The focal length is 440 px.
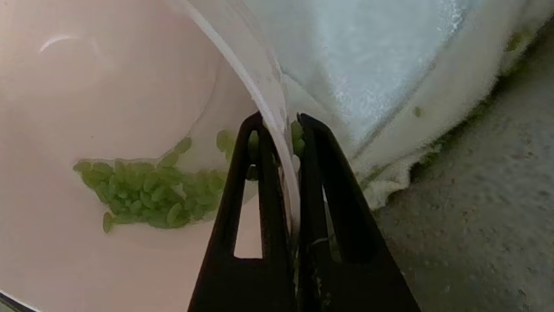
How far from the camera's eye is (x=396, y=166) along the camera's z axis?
364 mm

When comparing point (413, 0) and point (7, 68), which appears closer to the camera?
point (7, 68)

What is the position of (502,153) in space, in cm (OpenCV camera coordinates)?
(13.2, -0.2, 26.8)

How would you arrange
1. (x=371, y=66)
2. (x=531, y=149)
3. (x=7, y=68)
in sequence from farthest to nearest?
(x=371, y=66), (x=531, y=149), (x=7, y=68)

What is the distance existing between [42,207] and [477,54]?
11.13 inches

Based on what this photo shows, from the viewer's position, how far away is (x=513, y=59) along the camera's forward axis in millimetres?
303

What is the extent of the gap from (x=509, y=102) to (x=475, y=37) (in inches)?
1.94

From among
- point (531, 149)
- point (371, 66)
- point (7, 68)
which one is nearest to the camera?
point (7, 68)

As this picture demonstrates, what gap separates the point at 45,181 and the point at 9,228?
25 mm

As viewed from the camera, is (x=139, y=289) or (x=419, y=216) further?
(x=419, y=216)

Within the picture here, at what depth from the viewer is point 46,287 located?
0.18 meters

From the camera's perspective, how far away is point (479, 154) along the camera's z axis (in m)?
0.29

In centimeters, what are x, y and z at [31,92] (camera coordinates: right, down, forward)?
(-10.9, -2.8, 18.4)

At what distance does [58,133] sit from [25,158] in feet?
0.06

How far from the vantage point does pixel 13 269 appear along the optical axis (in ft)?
0.59

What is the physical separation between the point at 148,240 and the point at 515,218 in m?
0.18

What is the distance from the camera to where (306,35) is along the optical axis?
1.119 ft

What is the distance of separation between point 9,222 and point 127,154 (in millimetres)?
60

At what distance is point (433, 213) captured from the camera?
0.30 metres

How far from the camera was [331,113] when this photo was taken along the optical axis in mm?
367

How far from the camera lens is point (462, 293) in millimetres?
230

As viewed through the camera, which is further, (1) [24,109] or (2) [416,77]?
(2) [416,77]

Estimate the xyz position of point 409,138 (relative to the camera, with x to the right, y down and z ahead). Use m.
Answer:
(0.102, -0.014, 0.349)
